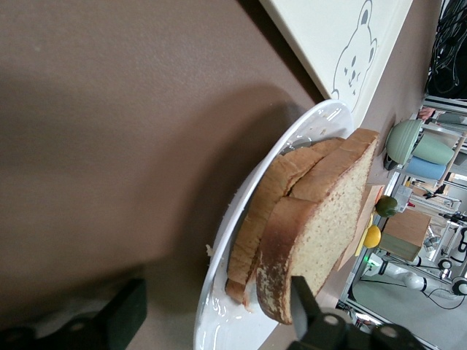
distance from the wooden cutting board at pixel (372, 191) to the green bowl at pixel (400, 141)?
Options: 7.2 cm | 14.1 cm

14.1 cm

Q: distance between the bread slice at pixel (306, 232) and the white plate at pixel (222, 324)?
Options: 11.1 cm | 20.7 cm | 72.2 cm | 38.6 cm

11.1 cm

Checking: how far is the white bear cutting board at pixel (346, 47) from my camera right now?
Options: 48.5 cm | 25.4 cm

25.4 cm

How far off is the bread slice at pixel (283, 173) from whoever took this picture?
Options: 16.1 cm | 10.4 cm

16.1 cm

